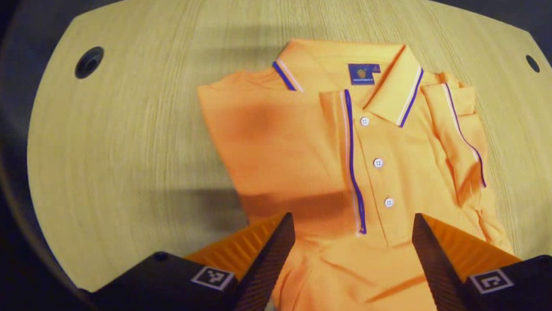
larger camera distance pixel (473, 248) or the shirt at (355, 183) ... The shirt at (355, 183).
pixel (364, 201) depth estimate ... 8 in.
distance camera to pixel (241, 75) ... 10 in.
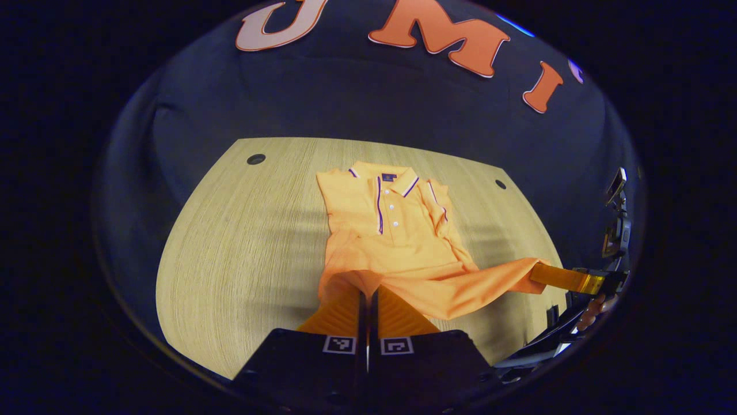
larger camera distance pixel (417, 201) or pixel (388, 307) ... Pixel (417, 201).
the shirt at (391, 230) depth estimate ... 14 in.
distance camera to the table at (242, 242) ... 11 in.
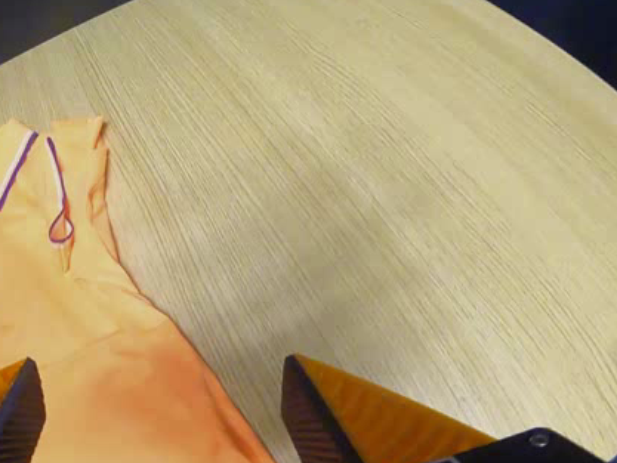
larger camera distance the bare table at (454, 188) or the shirt at (85, 456) ... The bare table.
pixel (363, 169) depth estimate ... 15 in.
distance camera to pixel (308, 336) ... 13 in.
